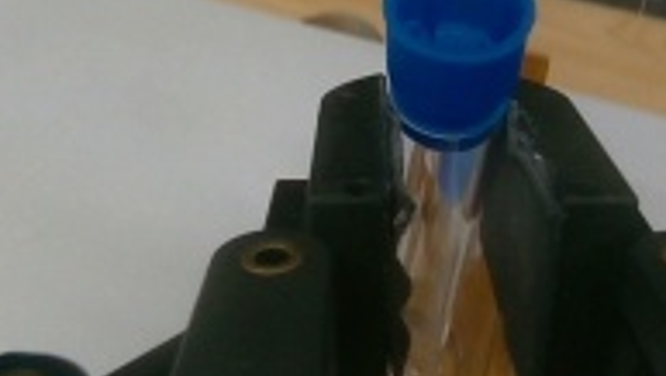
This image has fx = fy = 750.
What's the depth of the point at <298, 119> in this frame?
32.1 centimeters
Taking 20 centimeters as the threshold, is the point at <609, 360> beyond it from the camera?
nope
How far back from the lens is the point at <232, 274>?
6.9 centimeters
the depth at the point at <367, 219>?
7.6 centimeters
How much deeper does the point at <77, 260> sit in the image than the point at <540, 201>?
20.1 centimeters
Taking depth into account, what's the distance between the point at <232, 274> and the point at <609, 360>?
4.0 centimeters
